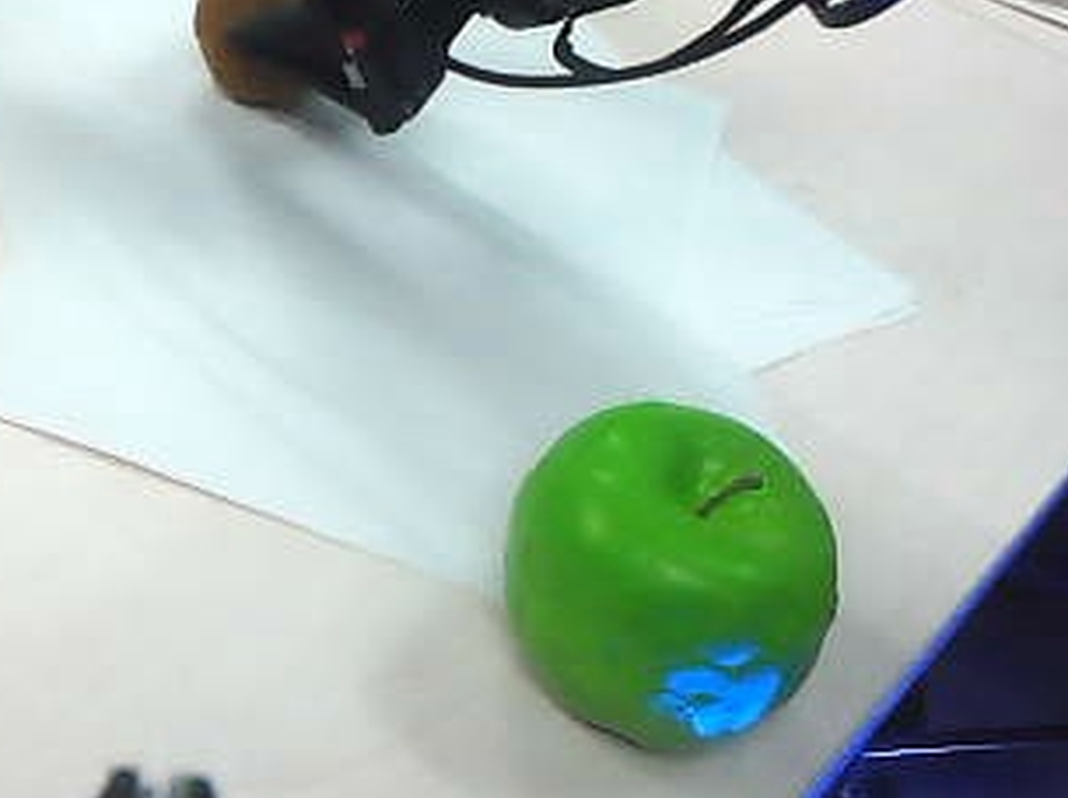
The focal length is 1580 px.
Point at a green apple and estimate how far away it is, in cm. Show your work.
Location: (670, 589)
Endpoints: (670, 407), (670, 747)
Span in pixels = 747 - 407 = 340 px
Actual span ≈ 8.0 cm
Distance = focal length × actual span / span in pixels = 1580 × 8.0 / 340 = 37.2 cm
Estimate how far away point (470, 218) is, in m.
0.569
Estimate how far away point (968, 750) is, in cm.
123.2
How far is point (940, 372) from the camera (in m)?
0.542
